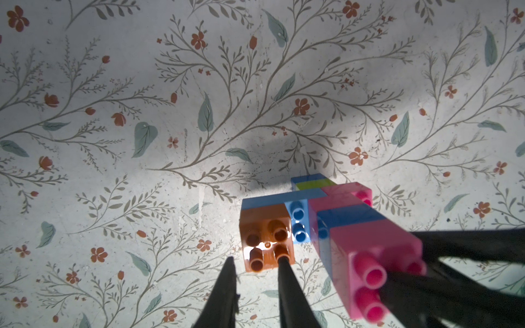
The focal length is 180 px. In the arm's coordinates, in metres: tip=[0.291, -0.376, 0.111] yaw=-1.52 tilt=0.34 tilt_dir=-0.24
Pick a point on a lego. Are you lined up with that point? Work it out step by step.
Lego: at (265, 223)
Spot straight below the gripper: (260, 249)
Error right in the image ≈ 0.004 m
Error up in the image ≈ 0.015 m
Image right, in the arm's axes = (cos(yaw), sin(yaw)) = (cos(-1.52), sin(-1.52)) = (0.051, -0.999)
Image up, in the arm's axes = (-sin(yaw), cos(yaw)) = (0.999, 0.051)
Move = error right · image right + error up · image up = 0.004 · (0.051, -0.999) + 0.015 · (0.999, 0.051) = (0.015, -0.003) m
Goal = tip + move = (0.291, -0.376) + (0.015, -0.003) = (0.306, -0.379) m
Length of the move = √(0.015² + (-0.003)²) = 0.015 m
Lined up (within 0.02 m)? 0.015 < 0.02, so yes
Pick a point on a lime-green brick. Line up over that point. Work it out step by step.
Lime-green brick: at (309, 185)
Spot straight below the gripper: (260, 249)
Error right in the image ≈ 0.045 m
Error up in the image ≈ 0.025 m
Image right, in the arm's axes = (cos(yaw), sin(yaw)) = (cos(-1.52), sin(-1.52)) = (0.051, -0.999)
Image up, in the arm's axes = (-sin(yaw), cos(yaw)) = (0.999, 0.051)
Move = error right · image right + error up · image up = 0.045 · (0.051, -0.999) + 0.025 · (0.999, 0.051) = (0.027, -0.044) m
Goal = tip + move = (0.291, -0.376) + (0.027, -0.044) = (0.318, -0.420) m
Length of the move = √(0.027² + (-0.044)²) = 0.052 m
Lined up to begin with (within 0.02 m)? 0.052 ≥ 0.02, so no
